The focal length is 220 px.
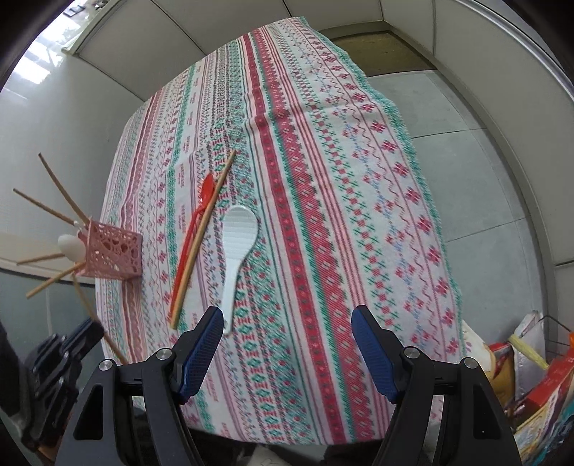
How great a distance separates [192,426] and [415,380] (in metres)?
0.312

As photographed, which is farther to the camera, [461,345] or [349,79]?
[349,79]

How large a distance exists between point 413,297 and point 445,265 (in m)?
0.045

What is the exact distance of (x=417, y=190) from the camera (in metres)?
0.180

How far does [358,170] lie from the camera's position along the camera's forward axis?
0.198 metres

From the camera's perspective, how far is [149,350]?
0.858 ft

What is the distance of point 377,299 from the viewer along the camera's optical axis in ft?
0.581

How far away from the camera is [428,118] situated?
0.474 m

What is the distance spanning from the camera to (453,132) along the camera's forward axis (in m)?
0.440

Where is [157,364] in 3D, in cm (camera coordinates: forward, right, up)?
(6.5, -5.0, -4.3)

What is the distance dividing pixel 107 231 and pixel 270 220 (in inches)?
9.54

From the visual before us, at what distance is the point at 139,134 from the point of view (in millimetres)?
406

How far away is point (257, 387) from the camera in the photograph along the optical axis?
20.2 cm

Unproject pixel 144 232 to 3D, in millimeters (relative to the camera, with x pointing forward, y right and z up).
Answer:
(302, -233, 31)

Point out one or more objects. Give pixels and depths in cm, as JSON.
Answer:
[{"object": "striped tablecloth", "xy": [323, 179], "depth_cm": 21.1}]

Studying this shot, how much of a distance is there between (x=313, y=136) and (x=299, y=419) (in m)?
0.305

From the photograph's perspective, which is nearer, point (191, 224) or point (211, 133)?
point (191, 224)

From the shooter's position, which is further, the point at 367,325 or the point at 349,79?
the point at 349,79
